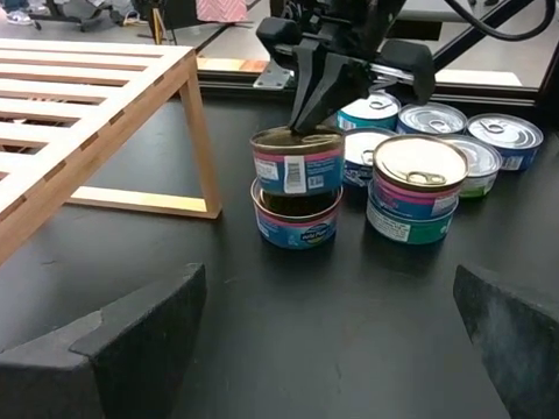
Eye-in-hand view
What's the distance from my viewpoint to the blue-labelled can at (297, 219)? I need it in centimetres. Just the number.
33.4
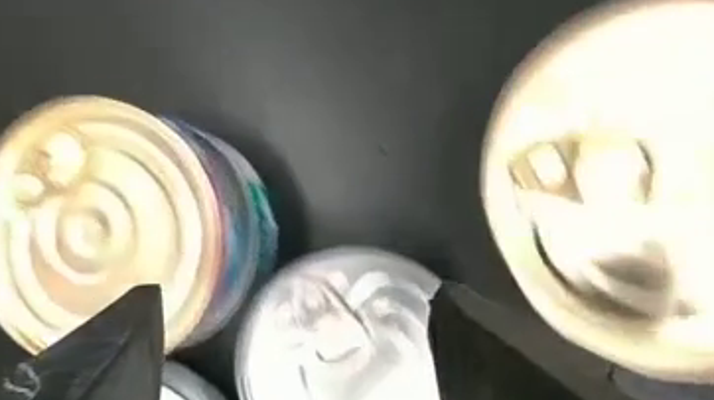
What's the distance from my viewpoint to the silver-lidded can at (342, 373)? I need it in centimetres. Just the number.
21.8
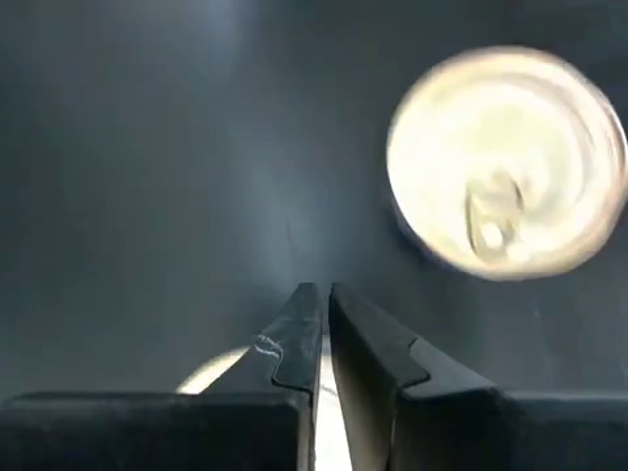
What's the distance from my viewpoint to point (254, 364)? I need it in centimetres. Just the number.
6.6
